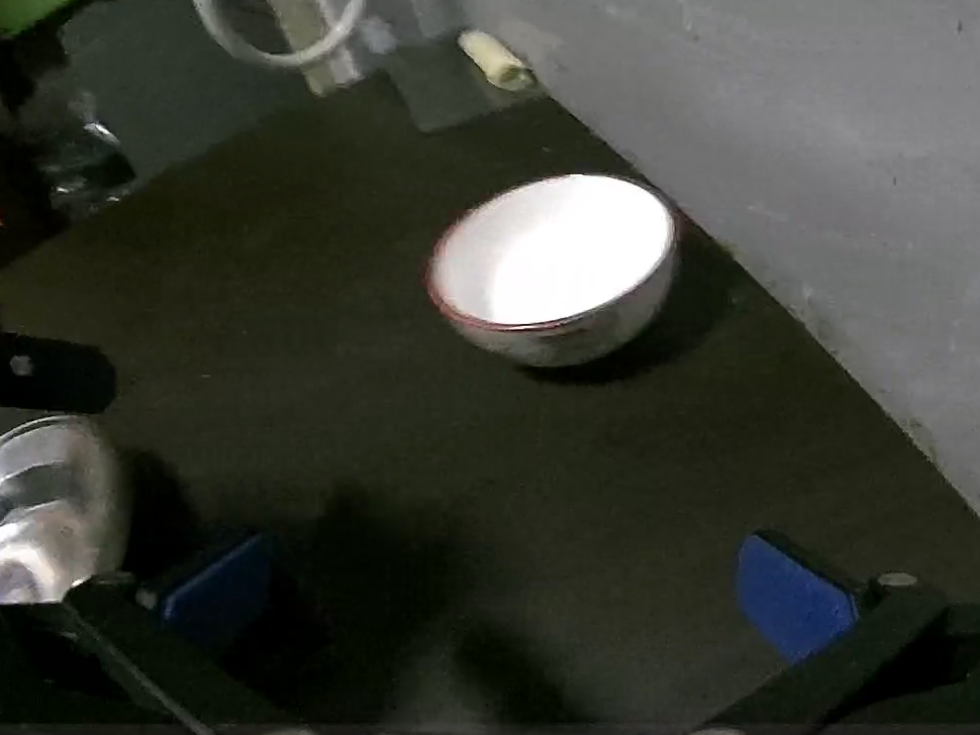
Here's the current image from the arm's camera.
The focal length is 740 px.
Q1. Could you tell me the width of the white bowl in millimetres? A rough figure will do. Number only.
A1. 84

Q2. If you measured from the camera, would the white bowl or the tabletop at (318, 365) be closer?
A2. white bowl

